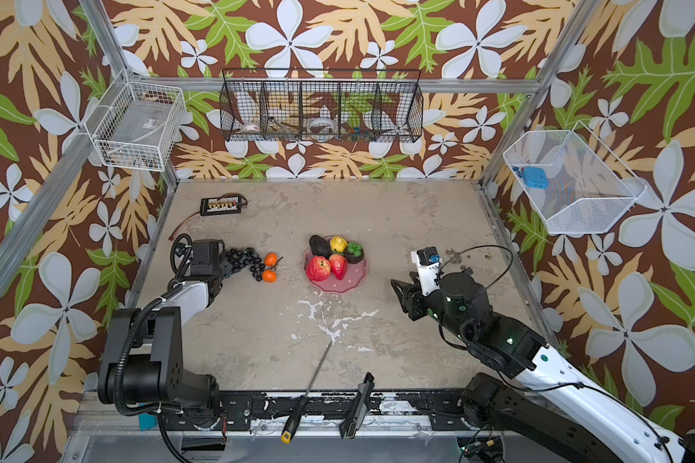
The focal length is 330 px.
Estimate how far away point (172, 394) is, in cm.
45.9
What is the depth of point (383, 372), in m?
0.815
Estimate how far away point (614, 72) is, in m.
0.730
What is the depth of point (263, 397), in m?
0.782
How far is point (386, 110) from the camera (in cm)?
100.4
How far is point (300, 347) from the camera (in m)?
0.856
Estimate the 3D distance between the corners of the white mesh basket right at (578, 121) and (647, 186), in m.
0.250
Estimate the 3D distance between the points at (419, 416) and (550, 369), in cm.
38.2
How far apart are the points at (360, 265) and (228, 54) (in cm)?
70.1
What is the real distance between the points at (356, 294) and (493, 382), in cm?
38.6
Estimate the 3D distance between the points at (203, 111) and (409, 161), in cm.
73.3
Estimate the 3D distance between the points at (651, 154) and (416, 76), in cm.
53.3
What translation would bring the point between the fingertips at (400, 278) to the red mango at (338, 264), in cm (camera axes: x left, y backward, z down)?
12.7, -18.4, -0.3
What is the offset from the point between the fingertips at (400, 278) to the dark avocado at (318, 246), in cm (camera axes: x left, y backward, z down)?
18.4, -22.3, -4.9
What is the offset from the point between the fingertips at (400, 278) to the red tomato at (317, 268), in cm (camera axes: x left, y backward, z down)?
18.9, -15.5, 0.3
